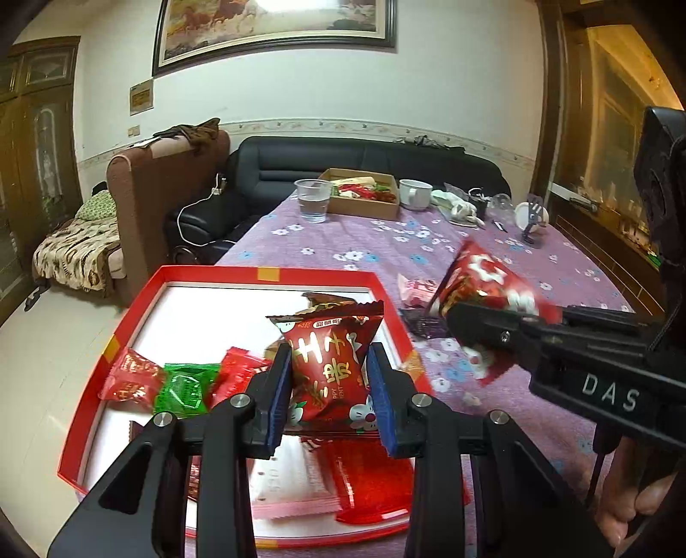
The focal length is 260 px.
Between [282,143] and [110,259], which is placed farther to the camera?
[282,143]

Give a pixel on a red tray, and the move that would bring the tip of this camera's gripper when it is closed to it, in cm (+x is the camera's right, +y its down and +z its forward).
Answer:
(127, 320), offset (-18.7, 0.1, 6.1)

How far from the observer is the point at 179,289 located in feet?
0.897

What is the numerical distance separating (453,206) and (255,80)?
167.6cm

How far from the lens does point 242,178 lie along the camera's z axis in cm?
149.2

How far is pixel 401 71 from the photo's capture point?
129.9 centimetres

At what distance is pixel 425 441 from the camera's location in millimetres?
61

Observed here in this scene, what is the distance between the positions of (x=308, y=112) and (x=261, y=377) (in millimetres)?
1865

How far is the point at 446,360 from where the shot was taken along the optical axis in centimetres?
23.4

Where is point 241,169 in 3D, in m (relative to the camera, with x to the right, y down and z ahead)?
(-0.552, -0.698, 1.487)

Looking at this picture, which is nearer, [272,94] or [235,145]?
[272,94]

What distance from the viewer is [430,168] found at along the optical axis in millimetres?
1443

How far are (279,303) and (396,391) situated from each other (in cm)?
21.0

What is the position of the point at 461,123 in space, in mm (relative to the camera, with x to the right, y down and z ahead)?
(917, -1099, 1439)

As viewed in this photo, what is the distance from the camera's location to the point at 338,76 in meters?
1.368

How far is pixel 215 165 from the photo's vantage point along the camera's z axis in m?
1.424

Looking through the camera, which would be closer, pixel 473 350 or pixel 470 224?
pixel 473 350

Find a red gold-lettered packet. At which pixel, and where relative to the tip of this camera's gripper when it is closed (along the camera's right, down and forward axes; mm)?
(328, 365), offset (0, -4, -36)

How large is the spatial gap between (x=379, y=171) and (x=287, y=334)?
5.066 feet
